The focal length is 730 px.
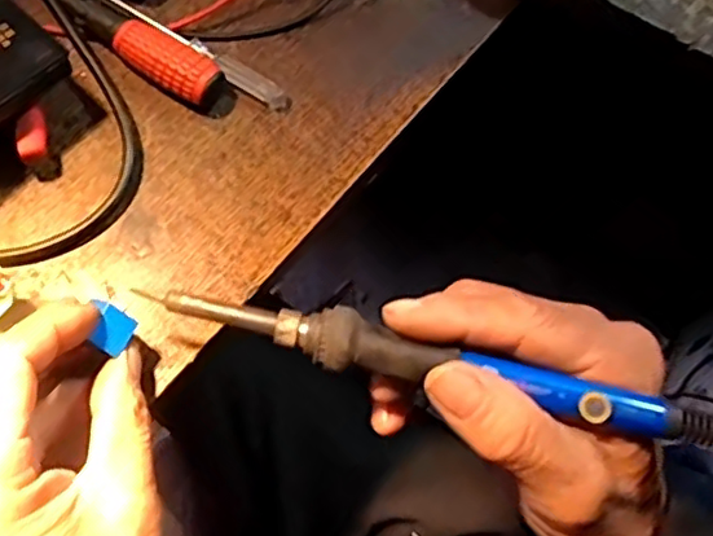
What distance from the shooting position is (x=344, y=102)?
0.355 meters

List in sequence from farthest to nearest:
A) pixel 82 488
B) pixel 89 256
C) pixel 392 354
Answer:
pixel 89 256, pixel 392 354, pixel 82 488

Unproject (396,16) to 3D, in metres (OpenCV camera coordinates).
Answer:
(0.021, -0.134, 0.377)

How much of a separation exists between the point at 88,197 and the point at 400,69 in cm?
16.9

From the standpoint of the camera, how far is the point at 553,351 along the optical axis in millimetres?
268

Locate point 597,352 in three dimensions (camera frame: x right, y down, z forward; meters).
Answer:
(0.080, 0.026, 0.273)

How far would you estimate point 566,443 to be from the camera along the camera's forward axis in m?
0.265

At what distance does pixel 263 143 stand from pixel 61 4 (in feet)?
0.407

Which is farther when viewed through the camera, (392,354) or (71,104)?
(71,104)

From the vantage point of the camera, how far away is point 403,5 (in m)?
0.379

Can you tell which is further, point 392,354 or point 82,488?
point 392,354

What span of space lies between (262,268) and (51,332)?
0.336 ft

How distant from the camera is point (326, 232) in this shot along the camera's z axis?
109.2cm

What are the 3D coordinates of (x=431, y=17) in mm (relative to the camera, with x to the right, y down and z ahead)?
(39, -134, 381)

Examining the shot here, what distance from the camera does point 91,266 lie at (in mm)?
310

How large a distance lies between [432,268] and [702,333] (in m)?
0.346

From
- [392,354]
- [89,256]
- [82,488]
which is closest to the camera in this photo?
[82,488]

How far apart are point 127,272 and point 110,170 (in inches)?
1.97

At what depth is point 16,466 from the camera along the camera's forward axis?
218 mm

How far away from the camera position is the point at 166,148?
1.088 feet

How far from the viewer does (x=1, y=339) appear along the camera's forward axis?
0.233 meters
